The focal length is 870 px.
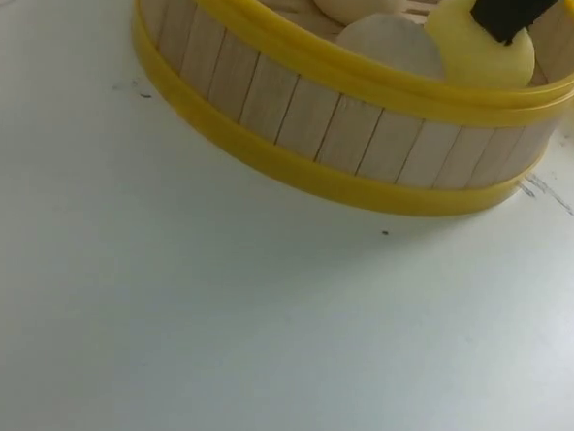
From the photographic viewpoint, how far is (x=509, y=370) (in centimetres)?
33.9

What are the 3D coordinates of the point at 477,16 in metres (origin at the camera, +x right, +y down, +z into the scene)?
(0.086, -0.089, 0.395)

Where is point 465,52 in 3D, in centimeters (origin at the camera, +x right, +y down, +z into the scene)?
(8.2, -7.4, 40.3)

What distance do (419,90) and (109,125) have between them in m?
0.130

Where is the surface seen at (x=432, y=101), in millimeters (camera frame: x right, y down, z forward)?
(58, -46, 351)

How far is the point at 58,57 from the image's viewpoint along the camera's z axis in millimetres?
398

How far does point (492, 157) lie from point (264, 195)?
0.336 feet

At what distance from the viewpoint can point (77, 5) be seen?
433 millimetres

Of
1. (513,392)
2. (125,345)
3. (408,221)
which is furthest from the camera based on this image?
(408,221)

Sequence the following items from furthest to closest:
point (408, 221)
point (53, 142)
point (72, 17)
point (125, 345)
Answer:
1. point (72, 17)
2. point (408, 221)
3. point (53, 142)
4. point (125, 345)

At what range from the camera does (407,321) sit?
0.343 meters

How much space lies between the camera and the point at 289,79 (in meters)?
0.355

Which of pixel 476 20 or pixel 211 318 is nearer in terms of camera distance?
pixel 211 318

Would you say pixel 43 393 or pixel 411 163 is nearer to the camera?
pixel 43 393

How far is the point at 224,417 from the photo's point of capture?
28.3cm

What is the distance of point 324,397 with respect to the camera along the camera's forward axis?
302 mm

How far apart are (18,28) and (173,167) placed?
0.101 metres

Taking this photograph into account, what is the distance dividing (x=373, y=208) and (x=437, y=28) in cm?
9.1

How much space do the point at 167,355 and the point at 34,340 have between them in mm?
42

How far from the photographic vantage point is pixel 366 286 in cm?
35.2

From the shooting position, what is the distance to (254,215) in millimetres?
363

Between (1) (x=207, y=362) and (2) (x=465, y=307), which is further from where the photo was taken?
(2) (x=465, y=307)

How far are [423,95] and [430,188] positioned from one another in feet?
0.174
